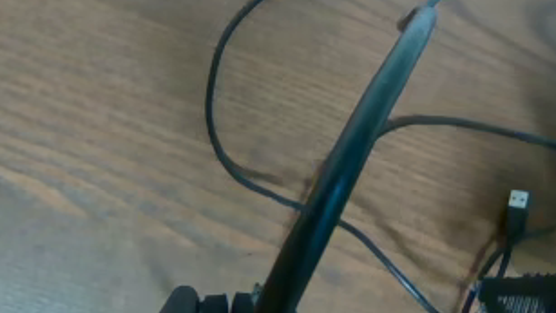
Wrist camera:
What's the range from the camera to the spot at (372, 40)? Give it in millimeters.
446 millimeters.
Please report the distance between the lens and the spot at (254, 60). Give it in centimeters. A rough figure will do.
42 centimeters.
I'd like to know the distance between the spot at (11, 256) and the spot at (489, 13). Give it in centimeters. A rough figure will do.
40 centimeters.
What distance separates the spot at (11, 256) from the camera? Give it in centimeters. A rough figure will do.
36 centimeters.
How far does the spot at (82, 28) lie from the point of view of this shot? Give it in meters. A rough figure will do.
0.39 meters.
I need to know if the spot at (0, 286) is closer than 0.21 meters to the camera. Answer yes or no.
No.
